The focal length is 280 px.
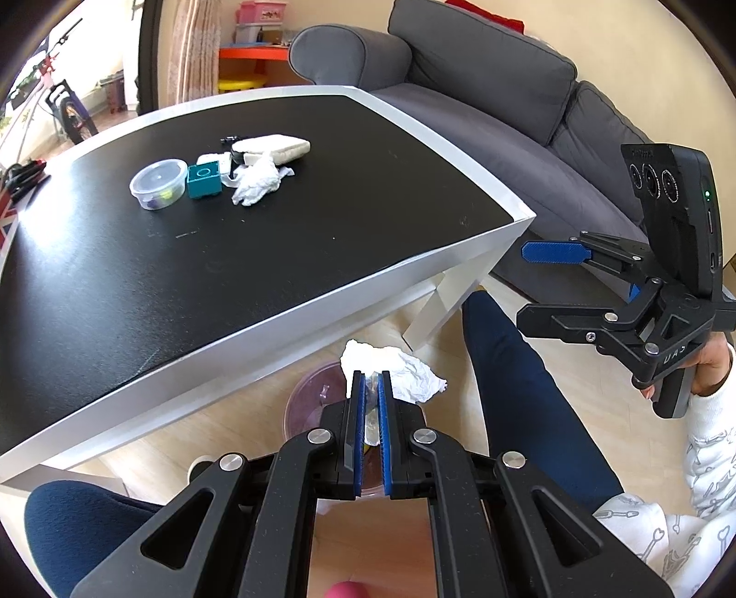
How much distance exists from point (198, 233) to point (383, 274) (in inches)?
6.09

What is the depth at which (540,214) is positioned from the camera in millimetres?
624

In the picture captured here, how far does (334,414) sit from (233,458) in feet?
0.129

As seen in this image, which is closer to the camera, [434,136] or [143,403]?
[143,403]

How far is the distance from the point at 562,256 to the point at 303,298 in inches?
7.91

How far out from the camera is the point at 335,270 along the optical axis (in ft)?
0.667

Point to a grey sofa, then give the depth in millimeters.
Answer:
(506, 115), 834 millimeters

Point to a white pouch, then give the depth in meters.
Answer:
(271, 147), 0.226 meters

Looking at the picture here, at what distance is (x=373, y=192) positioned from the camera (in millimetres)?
271

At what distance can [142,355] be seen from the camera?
0.430 ft

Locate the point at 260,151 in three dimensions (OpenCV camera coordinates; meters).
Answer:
(-0.104, -0.150, 0.218)

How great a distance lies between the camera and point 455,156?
0.397m

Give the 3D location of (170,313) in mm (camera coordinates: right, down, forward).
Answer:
(-131, 0, 151)

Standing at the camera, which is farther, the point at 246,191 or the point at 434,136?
the point at 434,136

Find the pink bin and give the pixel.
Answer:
(307, 405)

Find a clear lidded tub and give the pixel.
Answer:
[158, 184]

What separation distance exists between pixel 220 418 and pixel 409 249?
1.700 feet

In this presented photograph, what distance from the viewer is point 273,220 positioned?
0.707 feet

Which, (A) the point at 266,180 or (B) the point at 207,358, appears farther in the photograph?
(A) the point at 266,180

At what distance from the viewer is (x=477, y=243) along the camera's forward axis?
295mm

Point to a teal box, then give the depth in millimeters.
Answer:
[204, 182], 197 millimeters

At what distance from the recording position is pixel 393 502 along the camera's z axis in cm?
49.8

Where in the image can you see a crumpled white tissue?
(396, 368)
